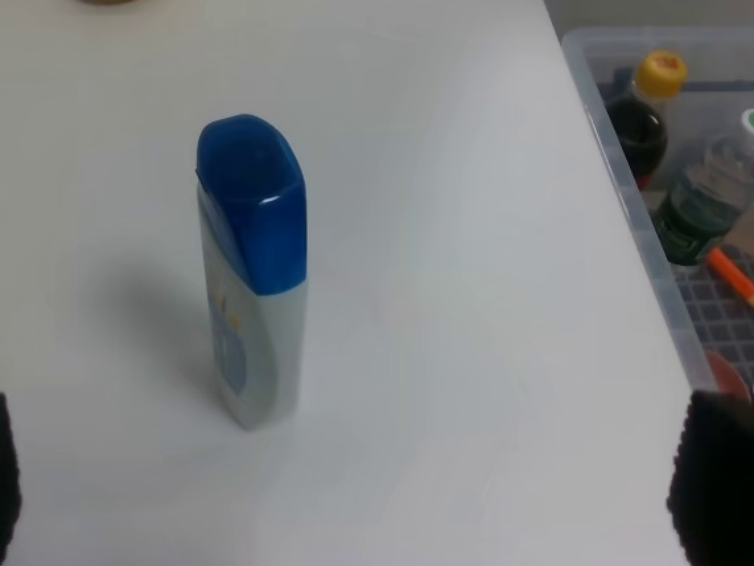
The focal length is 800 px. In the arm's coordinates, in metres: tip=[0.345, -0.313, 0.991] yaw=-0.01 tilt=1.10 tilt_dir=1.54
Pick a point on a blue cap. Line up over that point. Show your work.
Blue cap: at (254, 273)
Where the gripper would land: below the picture
Offset right in the picture ≈ -0.021 m
Offset up in the picture ≈ 0.121 m
Picture right, in the arm's axes = (cos(yaw), sin(yaw)) = (cos(-0.01), sin(-0.01)) = (1.000, -0.010)
Picture up, in the arm's axes = (-sin(yaw), cos(yaw)) = (0.010, 1.000)
Move = offset right · picture right + offset up · picture up = -0.021 · (1.000, -0.010) + 0.121 · (0.010, 1.000) = (-0.020, 0.121) m
Target = tip + move = (0.345, -0.313) + (-0.020, 0.121) = (0.325, -0.192) m
Distance to move = √((-0.020)² + 0.121²) = 0.123 m
Lined up already (within 0.02 m)? 0.123 ≥ 0.02, so no
